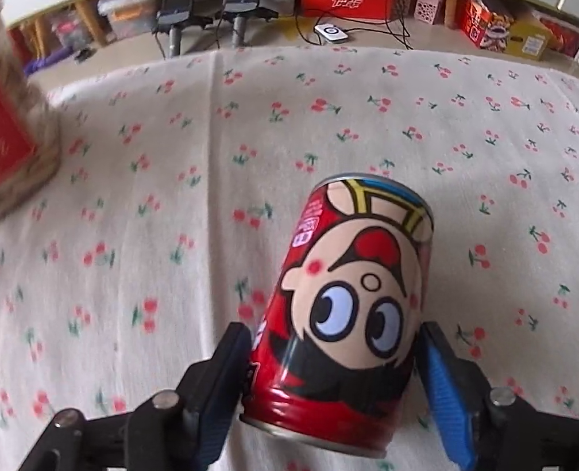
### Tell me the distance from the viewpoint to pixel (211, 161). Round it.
Approx. 7 in.

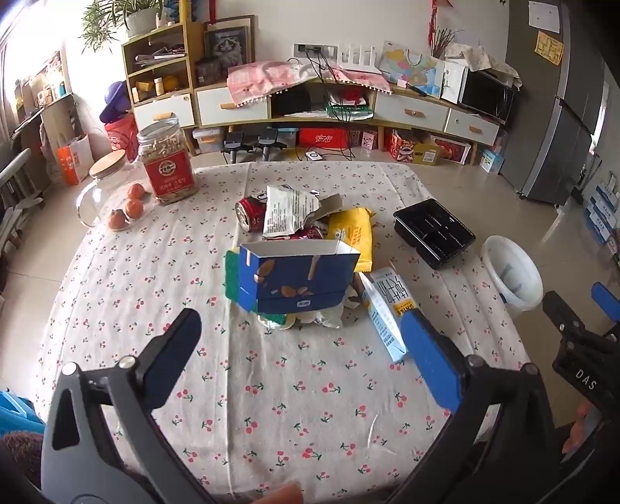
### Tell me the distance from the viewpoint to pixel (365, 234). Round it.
Approx. 12 in.

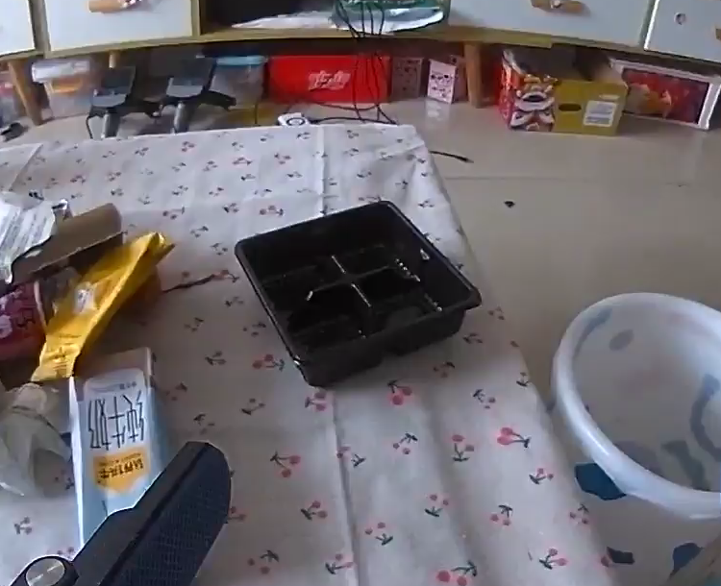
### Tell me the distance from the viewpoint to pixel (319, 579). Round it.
Approx. 10 in.

